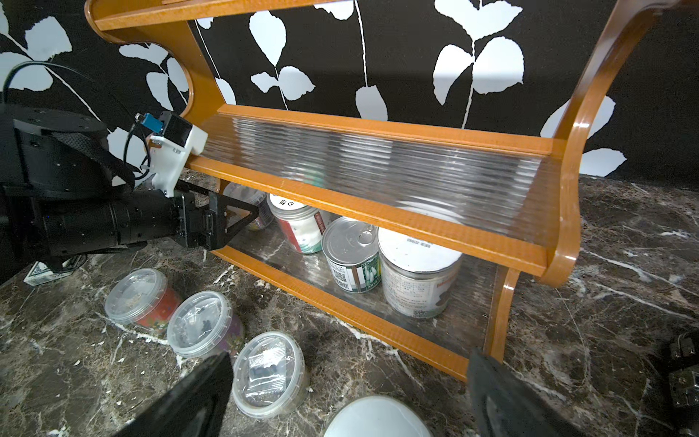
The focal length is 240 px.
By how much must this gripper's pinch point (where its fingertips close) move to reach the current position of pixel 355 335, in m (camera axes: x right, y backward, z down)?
(0.011, -0.210, 0.078)

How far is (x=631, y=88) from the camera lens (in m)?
0.335

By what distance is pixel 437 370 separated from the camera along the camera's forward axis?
26.9 centimetres

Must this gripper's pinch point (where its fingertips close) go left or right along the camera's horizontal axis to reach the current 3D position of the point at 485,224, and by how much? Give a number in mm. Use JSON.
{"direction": "right", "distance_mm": 107}

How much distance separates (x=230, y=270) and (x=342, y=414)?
29.9cm

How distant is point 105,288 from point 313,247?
375 millimetres

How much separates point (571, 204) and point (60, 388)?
592 mm

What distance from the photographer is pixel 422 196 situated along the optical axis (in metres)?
0.219

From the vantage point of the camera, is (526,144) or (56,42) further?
(56,42)

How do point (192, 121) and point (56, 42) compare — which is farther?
point (56, 42)

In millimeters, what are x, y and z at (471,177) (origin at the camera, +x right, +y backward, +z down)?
(115, -224, -40)

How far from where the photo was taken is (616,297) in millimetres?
284

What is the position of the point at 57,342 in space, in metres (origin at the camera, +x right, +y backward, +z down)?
(-0.435, -0.367, 0.165)

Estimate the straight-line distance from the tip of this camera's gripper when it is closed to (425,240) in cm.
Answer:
11.9

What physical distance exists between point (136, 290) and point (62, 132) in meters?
0.199

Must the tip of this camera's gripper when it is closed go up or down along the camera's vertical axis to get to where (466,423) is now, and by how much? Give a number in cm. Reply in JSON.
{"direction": "down", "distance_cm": 12.9}

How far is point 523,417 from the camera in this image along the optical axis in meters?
0.065

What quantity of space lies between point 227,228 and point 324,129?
0.175 meters

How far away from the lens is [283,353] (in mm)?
245

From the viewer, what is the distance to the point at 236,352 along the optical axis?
31.2 centimetres

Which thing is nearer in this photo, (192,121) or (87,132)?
(87,132)

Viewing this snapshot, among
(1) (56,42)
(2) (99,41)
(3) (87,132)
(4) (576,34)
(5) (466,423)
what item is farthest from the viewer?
(2) (99,41)

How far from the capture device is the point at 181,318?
28.6cm

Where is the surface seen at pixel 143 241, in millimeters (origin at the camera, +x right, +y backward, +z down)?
(-230, -277, 18)

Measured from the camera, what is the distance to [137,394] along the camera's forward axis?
302mm

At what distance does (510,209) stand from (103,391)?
50.2cm

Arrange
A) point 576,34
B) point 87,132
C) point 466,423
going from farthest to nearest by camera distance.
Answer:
point 576,34, point 466,423, point 87,132
